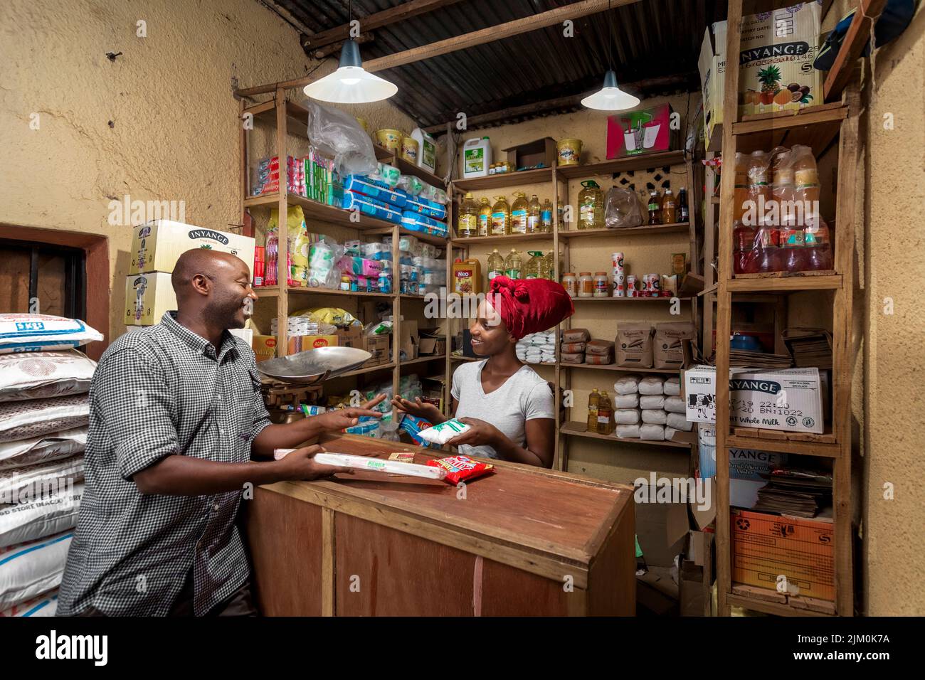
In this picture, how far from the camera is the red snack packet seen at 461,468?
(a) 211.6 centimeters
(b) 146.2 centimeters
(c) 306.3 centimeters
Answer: b
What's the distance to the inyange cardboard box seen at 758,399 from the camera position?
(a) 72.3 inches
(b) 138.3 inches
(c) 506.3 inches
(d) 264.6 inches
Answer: a
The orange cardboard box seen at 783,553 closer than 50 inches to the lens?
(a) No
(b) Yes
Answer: a
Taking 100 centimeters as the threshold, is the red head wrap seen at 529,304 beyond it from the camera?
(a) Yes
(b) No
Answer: a
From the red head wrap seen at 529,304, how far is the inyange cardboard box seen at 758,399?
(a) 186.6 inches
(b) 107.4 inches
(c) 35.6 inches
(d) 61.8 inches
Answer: c
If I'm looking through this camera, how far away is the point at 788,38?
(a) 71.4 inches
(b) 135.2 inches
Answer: a
